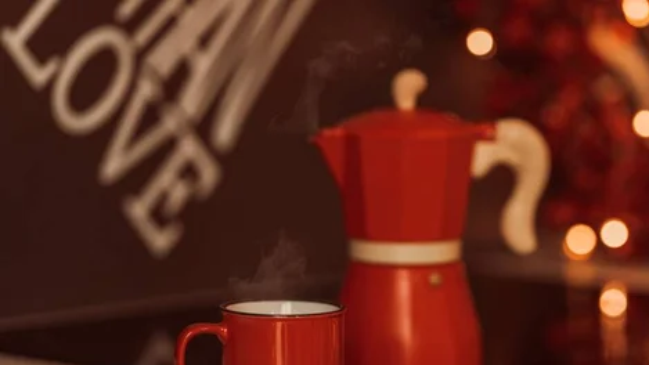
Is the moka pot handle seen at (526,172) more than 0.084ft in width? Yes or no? Yes
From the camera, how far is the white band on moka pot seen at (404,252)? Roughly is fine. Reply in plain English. Relative to the camera, the white band on moka pot seen at (404,252) sits at a depth of 6ft.
